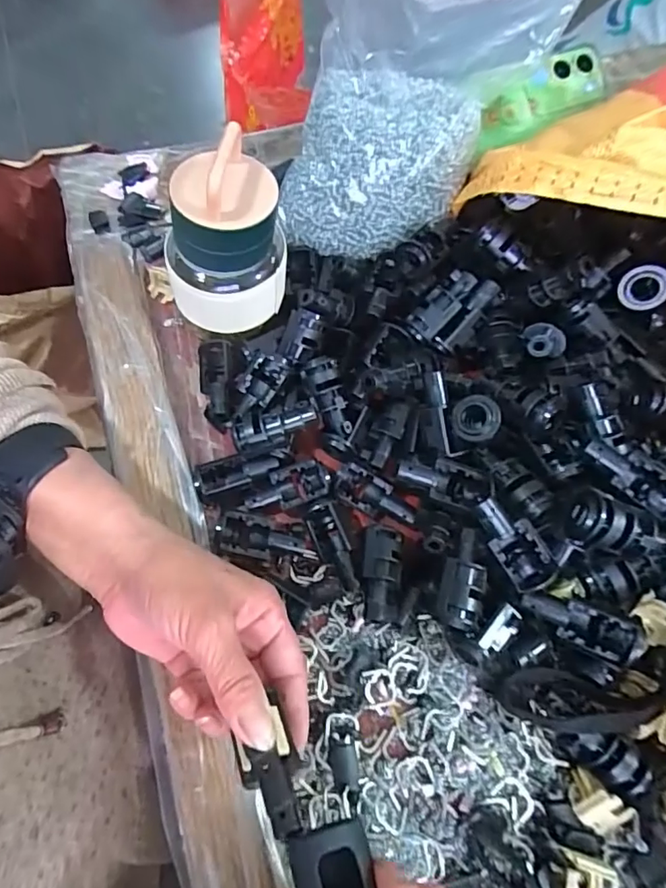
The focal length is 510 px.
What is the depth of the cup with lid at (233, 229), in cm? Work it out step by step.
Edge pixels: (229, 123), (229, 336)
Real size: about 13.1 cm
Size in the image = 336 - 123 = 213 px
Distance from the camera = focal length * real size / size in the image = 510 * 13.1 / 213 = 31.4 cm
